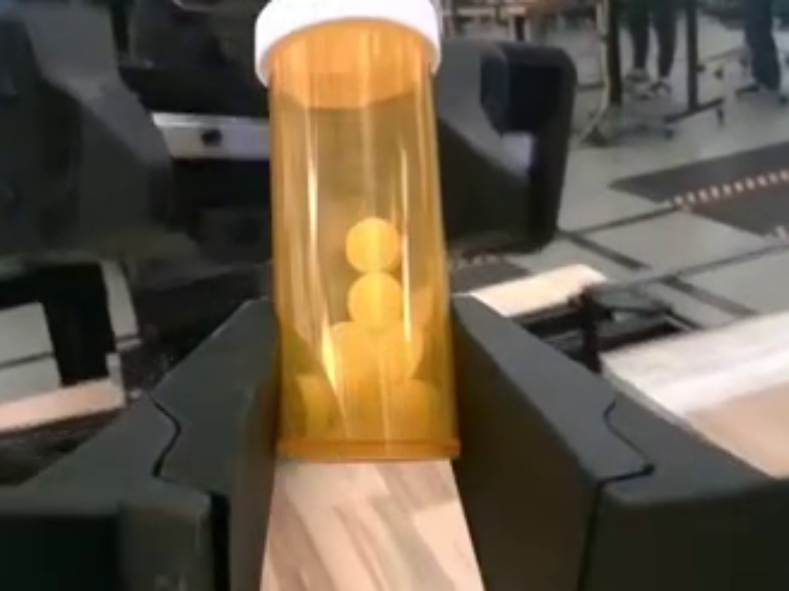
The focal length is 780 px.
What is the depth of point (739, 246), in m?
2.85
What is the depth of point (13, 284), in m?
0.95
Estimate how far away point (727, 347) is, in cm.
32.1
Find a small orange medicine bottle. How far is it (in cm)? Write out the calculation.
Position in the image: (347, 32)
Edges: (276, 223), (441, 215)
Apparent span = sqrt((441 - 276)^2 + (223 - 215)^2) = 165 px
True span: about 2.2 cm
Distance from the camera = focal length * true span / apparent span = 780 * 2.2 / 165 = 10.4 cm
